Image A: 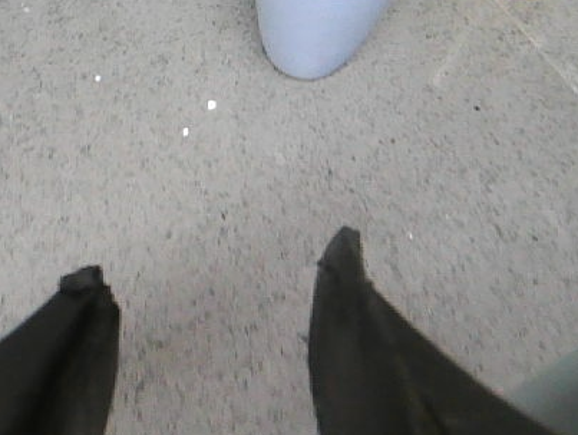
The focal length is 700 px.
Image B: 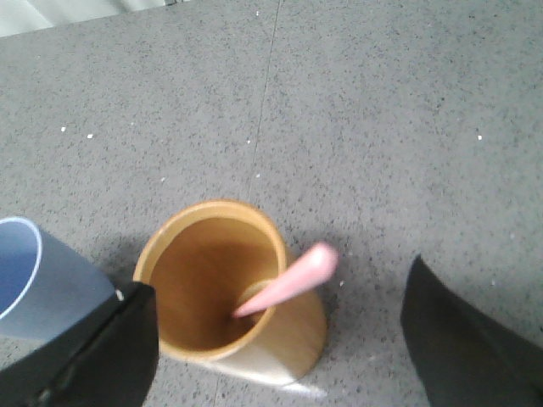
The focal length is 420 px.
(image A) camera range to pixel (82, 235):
387 mm
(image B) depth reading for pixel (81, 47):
580 mm
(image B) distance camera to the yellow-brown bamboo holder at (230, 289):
300 mm
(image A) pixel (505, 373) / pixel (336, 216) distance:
119 mm
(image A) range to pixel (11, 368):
82 mm
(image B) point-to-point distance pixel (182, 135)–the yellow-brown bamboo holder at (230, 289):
206 mm
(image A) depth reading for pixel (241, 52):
437 mm
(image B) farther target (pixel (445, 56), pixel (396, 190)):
pixel (445, 56)
